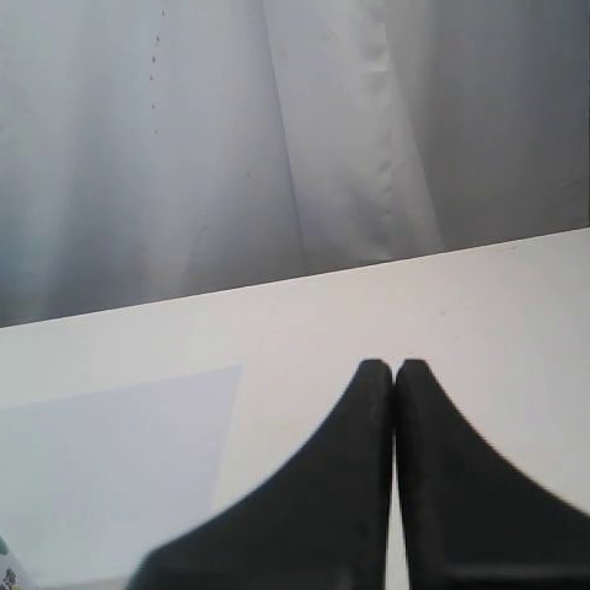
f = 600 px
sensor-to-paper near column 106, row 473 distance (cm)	46
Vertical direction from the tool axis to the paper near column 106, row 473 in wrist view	down
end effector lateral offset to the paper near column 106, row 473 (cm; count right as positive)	-21
